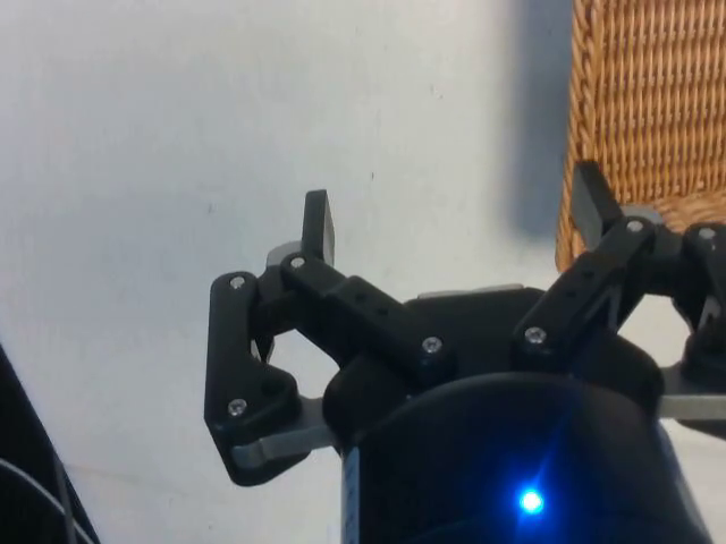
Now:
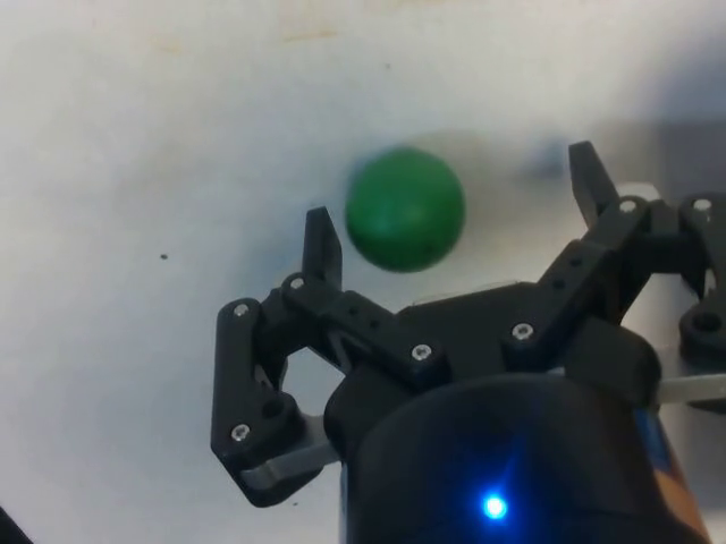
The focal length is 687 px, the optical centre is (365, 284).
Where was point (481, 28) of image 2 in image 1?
out of view
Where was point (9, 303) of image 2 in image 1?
out of view
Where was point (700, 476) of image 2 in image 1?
[530, 197]
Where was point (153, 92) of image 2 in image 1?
out of view
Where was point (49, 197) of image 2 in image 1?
out of view
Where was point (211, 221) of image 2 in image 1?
out of view
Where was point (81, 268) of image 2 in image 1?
out of view
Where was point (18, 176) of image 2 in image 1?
out of view
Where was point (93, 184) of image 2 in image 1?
out of view
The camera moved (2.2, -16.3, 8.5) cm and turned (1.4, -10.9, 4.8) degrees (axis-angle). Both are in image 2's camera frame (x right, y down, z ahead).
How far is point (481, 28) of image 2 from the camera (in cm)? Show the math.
Same point in image 1: out of view, so can't triangulate
Depth ≈ 22.2 cm
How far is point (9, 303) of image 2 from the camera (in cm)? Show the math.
Same point in image 1: out of view, so can't triangulate
Depth ≈ 31.0 cm
